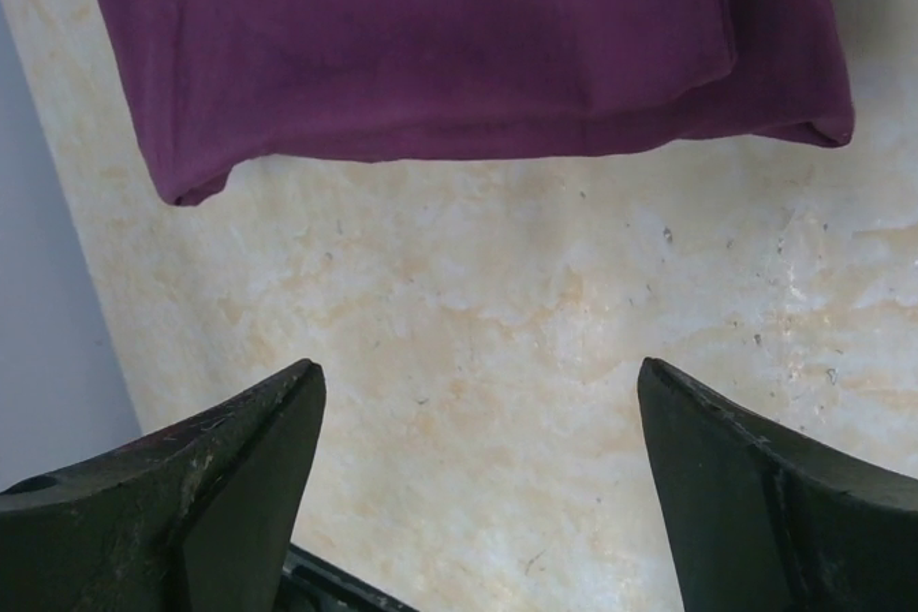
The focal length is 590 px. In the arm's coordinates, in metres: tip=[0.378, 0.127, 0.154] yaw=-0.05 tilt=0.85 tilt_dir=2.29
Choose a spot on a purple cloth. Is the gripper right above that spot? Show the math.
Purple cloth: at (328, 58)
Spot straight below the gripper: (681, 263)
Error right in the picture ≈ -0.119 m
Error up in the picture ≈ 0.081 m
Picture right, in the arm's axes = (cos(yaw), sin(yaw)) = (cos(-0.05), sin(-0.05)) = (0.999, -0.050)
Picture up, in the arm's axes = (-sin(yaw), cos(yaw)) = (0.050, 0.999)
Move = error right × picture right + error up × picture up = -0.119 × (0.999, -0.050) + 0.081 × (0.050, 0.999) = (-0.115, 0.087) m
New position = tip + move = (0.378, 0.127) + (-0.115, 0.087) = (0.263, 0.214) m
Length of the move = √((-0.115)² + 0.087²) = 0.144 m
Lined up (within 0.02 m)? 0.144 ≥ 0.02, so no
